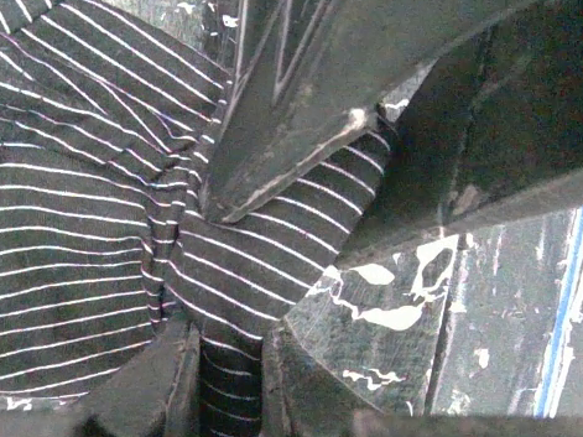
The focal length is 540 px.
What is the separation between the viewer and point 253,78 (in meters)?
0.10

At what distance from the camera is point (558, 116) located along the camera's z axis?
0.307 ft

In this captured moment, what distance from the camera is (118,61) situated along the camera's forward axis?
138mm

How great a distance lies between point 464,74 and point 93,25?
0.09 metres

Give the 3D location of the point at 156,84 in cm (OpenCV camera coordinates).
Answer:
(-3.6, -3.6, 14.3)

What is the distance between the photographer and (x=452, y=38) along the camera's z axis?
0.07 metres

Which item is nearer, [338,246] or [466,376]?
[338,246]

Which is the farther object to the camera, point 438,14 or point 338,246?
point 338,246

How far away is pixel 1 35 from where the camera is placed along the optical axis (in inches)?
4.86

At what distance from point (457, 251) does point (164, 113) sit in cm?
12.6

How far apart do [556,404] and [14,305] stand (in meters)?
0.23

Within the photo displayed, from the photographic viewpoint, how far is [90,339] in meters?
0.13

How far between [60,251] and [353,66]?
0.306 ft

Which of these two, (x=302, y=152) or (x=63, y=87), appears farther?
(x=63, y=87)

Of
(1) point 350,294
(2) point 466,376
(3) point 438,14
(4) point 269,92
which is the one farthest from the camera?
(2) point 466,376

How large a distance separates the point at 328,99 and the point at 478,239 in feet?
0.52

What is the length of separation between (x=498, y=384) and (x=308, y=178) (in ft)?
0.54

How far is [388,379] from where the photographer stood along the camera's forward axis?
7.85 inches

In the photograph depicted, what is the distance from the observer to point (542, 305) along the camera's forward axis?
238 millimetres

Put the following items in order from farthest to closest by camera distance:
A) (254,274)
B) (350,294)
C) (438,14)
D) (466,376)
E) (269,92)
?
(466,376) > (350,294) > (254,274) > (269,92) > (438,14)

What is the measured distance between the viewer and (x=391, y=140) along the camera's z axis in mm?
125

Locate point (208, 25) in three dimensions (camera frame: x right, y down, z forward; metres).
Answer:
(-0.024, -0.055, 0.155)

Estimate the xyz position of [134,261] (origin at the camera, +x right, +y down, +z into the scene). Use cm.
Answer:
(-4.2, 1.1, 13.8)
